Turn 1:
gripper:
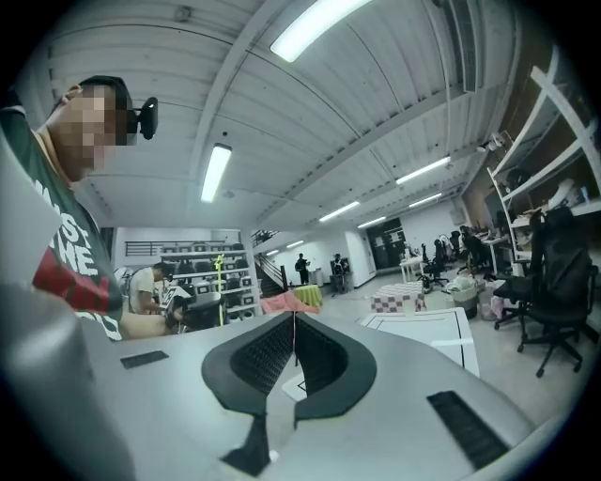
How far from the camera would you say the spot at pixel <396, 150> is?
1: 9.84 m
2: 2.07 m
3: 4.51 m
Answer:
2
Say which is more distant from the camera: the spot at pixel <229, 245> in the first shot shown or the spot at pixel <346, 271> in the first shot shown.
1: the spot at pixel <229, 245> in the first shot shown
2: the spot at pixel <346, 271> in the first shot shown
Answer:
2
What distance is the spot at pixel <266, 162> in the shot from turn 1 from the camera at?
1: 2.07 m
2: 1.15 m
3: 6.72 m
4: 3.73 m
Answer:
1
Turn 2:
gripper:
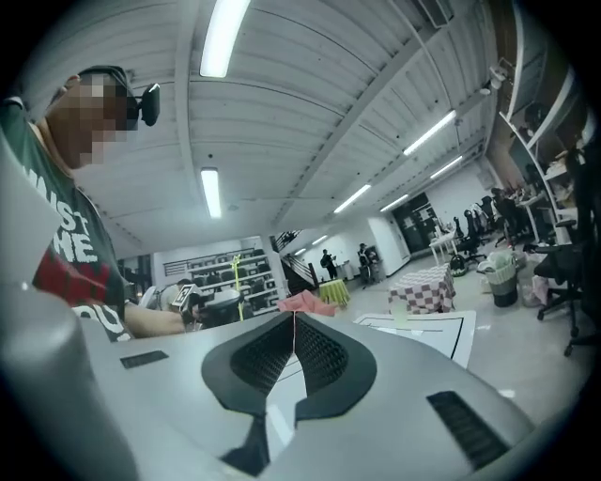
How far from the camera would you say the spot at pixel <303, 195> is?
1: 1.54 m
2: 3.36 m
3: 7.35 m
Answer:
2
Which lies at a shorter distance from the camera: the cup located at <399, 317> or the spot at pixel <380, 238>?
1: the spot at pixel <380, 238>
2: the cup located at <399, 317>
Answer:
2
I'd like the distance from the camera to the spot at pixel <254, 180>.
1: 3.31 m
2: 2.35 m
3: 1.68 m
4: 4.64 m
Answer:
2
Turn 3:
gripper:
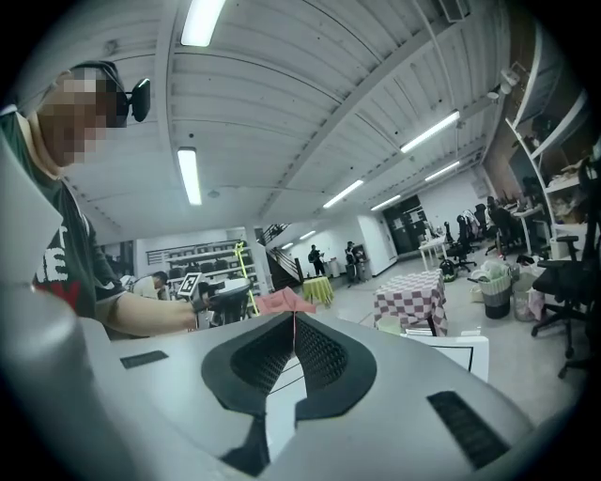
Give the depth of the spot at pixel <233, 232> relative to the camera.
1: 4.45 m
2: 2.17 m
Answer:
1
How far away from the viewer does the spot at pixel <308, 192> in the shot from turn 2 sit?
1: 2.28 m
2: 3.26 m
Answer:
2
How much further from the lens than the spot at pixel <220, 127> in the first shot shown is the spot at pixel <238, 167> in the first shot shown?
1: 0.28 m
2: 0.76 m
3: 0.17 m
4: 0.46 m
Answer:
2
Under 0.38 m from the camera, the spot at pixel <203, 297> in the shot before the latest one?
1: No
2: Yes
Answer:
2
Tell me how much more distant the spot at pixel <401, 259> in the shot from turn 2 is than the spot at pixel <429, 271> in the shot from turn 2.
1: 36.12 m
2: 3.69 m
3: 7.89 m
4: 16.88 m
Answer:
2
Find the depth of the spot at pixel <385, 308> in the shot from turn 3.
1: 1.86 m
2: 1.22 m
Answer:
2
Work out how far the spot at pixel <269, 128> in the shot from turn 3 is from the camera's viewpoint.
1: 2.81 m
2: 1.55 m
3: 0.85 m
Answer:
2
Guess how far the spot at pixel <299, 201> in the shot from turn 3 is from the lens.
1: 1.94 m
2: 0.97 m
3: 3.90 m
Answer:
3
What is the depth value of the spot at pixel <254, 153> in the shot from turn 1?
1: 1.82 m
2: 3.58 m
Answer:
1
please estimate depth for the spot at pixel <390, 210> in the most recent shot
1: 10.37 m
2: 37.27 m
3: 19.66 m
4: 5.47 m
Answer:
4
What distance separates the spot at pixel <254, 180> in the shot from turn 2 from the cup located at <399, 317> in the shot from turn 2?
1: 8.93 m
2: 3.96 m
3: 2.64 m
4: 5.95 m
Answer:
3
